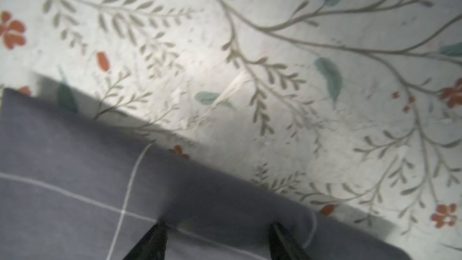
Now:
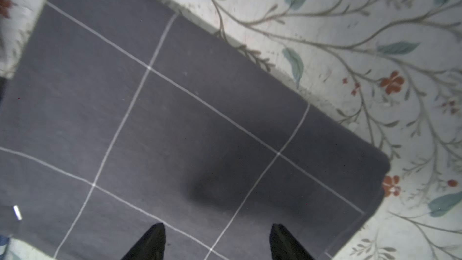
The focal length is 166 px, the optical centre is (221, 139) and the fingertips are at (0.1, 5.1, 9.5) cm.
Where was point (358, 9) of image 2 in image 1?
out of view
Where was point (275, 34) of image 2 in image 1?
[305, 41]
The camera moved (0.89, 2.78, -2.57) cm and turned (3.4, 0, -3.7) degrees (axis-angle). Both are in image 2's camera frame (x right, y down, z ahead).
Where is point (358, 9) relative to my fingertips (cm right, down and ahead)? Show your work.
Same point in image 1: out of view, so can't triangulate
Estimated depth ≈ 11.0 cm
Right of the camera ≈ 9.2 cm
Down from the camera ≈ -8.1 cm
From the fingertips = (right, down, depth) - fingertips = (9.2, -8.1, 11.0) - (0.1, 5.1, 9.5) = (9.1, -13.2, 1.5) cm
Is that point where the fingertips would close? no
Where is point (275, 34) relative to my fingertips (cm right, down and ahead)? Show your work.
Same point in image 1: (305, 41)
Lens distortion: small
Corrected for the turn = (305, 41) rotated by (-3.4, 0, 3.7) degrees = (308, 59)
Shift in x = 308 - 275 = 33 px
Pixels from centre = 308 - 221 = 87 px
Depth = (focal length · move right - pixels from centre · move ahead) / shift = (166 · 0.89 - 87 · (-2.57)) / 33 = (147.74 - (-223.59)) / 33 = 371.33 / 33 = 11.3 cm
Right of the camera ≈ 3.7 cm
Down from the camera ≈ -6.7 cm
From the fingertips = (right, down, depth) - fingertips = (3.7, -6.7, 11.3) - (0.1, 5.1, 9.5) = (3.6, -11.8, 1.8) cm
Is that point where the fingertips would close? no
